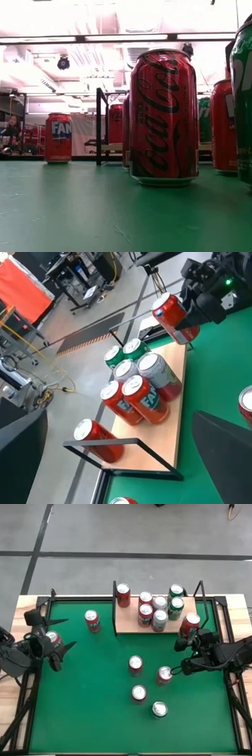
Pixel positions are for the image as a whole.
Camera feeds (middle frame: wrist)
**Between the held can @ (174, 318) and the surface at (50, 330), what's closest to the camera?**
held can @ (174, 318)

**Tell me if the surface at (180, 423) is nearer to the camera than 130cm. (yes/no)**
Yes

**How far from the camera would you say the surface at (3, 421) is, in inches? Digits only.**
87.8

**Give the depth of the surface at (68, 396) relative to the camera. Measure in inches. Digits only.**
107.5

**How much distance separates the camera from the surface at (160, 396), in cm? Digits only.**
53.7

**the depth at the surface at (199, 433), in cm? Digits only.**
10.3

